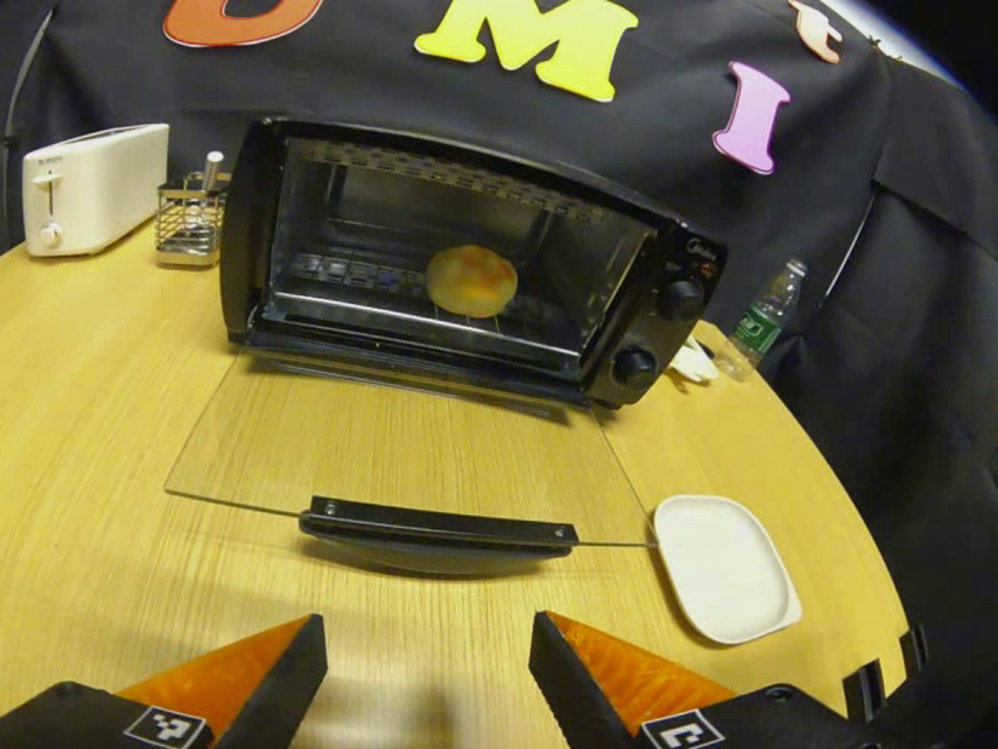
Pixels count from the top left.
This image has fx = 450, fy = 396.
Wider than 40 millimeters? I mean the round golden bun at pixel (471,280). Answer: Yes
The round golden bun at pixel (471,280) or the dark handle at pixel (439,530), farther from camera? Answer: round golden bun
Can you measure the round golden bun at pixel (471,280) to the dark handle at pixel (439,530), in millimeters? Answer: 191
